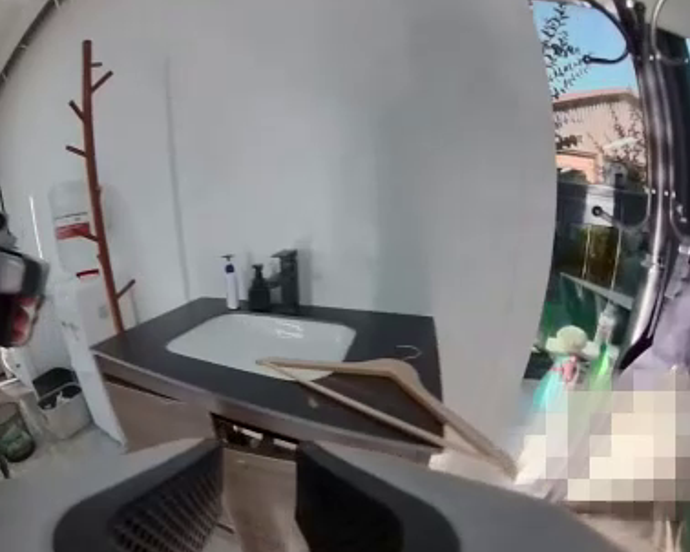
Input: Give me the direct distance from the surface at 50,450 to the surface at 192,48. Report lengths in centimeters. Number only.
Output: 202.2
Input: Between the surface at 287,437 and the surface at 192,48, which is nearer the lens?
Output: surface at 287,437
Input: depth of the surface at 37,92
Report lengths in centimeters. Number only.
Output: 93.4
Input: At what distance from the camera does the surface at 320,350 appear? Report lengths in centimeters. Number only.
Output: 57.5
